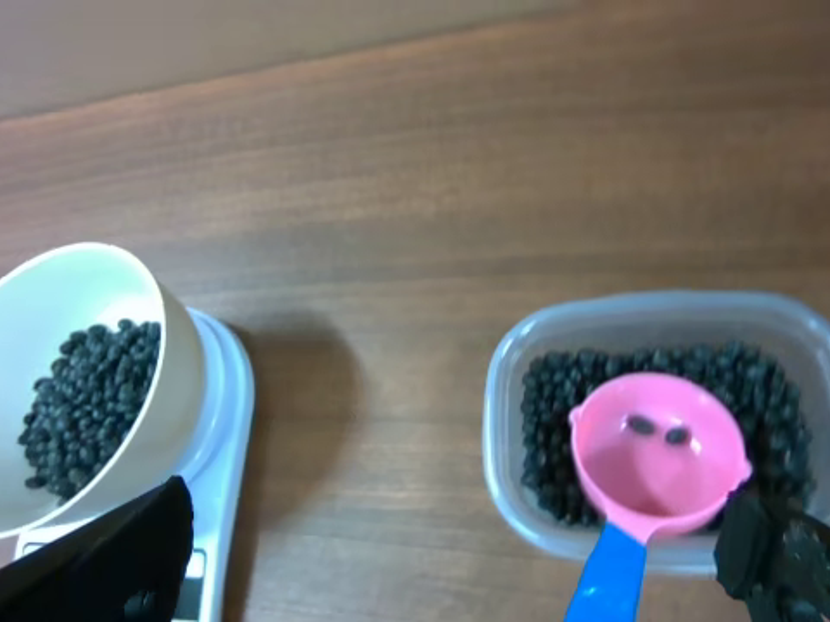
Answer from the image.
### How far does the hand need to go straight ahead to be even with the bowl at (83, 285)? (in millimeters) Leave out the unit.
260

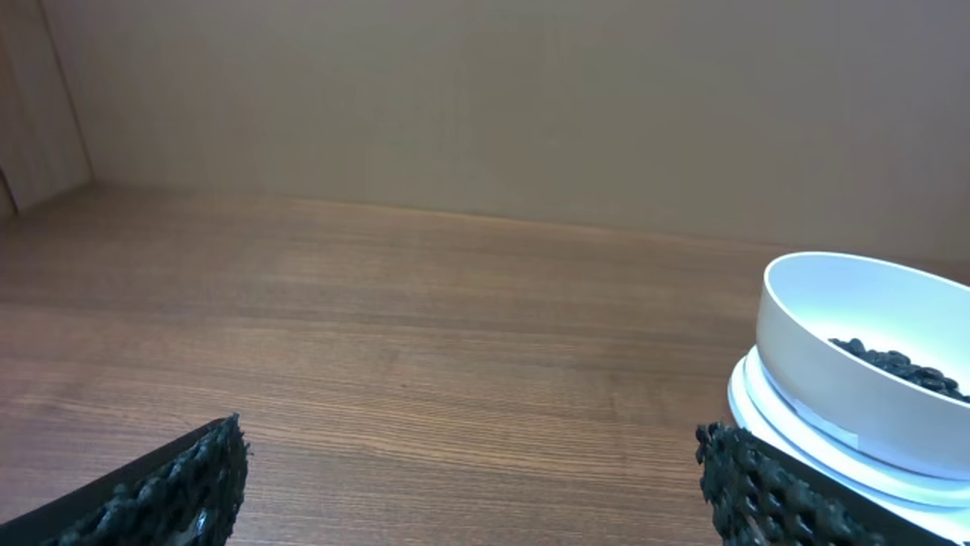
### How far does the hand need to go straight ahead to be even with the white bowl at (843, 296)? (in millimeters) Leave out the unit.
246

